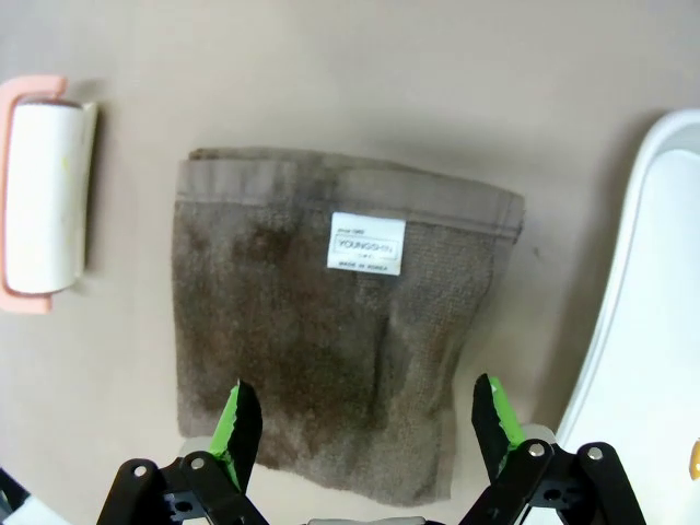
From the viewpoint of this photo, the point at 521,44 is fifteen centimetres away.
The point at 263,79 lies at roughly eighteen centimetres from the camera.
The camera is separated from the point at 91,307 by twenty-three centimetres.
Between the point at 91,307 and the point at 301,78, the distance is twenty centimetres.
